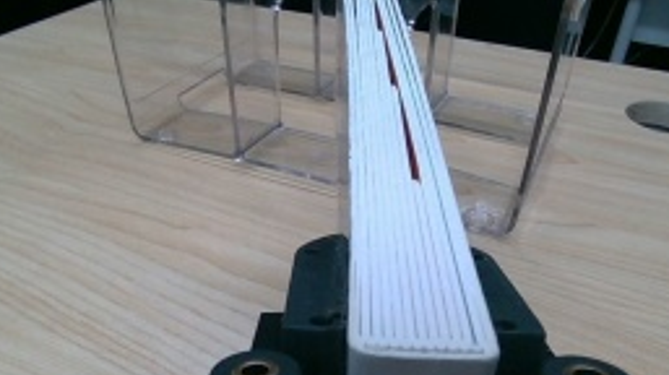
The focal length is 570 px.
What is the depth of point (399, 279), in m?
0.076
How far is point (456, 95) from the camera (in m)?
0.408
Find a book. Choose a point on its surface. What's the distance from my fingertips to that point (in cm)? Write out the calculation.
Where the fingertips would meet: pixel (387, 301), depth ≈ 11.2 cm
Book: pixel (415, 235), depth ≈ 8.3 cm
Forward = object depth - fingertip depth = 8.3 - 11.2 = -2.9 cm
Right of the fingertips ≈ 0.2 cm
Down from the fingertips ≈ -1.1 cm
Total distance = √(forward² + right² + down²) = √((-2.9)² + 0.2² + (-1.1)²) = 3.1 cm
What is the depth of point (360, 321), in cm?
7.0
